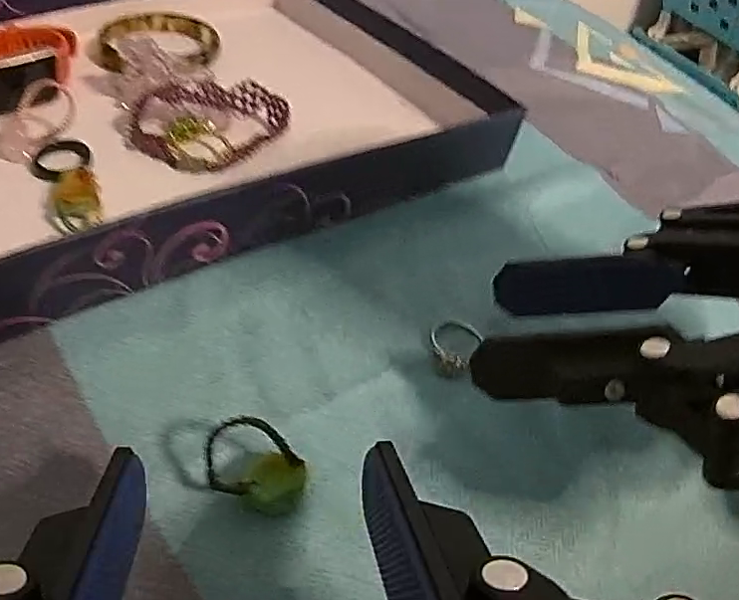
- depth margin the spot at pixel (547, 108) over the spot at pixel (91, 327): 7 inches
- depth margin the spot at pixel (648, 454) over the spot at pixel (275, 531): 2 inches
- depth margin the spot at pixel (316, 101) over the spot at pixel (204, 392): 4 inches
- the spot at pixel (204, 392) / the spot at pixel (506, 142) distance: 7 inches
- the spot at pixel (506, 142) observed depth: 10 inches
- point-to-point distance the spot at pixel (275, 531)–the spot at pixel (91, 327): 3 inches
